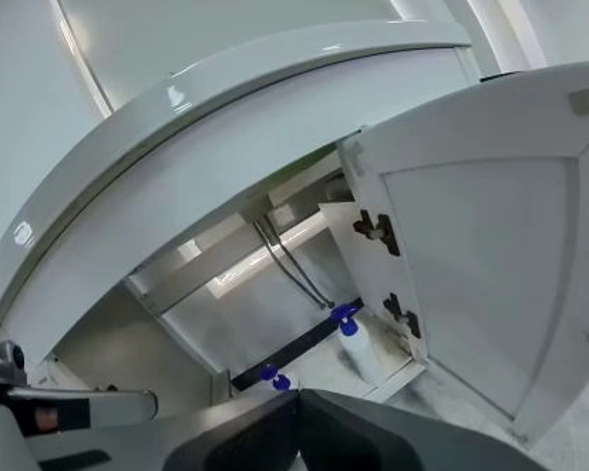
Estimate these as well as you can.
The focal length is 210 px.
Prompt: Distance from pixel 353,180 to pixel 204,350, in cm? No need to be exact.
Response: 79 cm

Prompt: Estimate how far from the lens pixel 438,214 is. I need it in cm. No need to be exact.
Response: 19 cm

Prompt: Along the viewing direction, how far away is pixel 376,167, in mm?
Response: 241 mm

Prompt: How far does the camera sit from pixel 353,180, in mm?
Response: 313 mm

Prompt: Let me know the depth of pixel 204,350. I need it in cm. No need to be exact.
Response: 72 cm

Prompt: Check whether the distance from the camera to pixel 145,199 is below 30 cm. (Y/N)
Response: Y

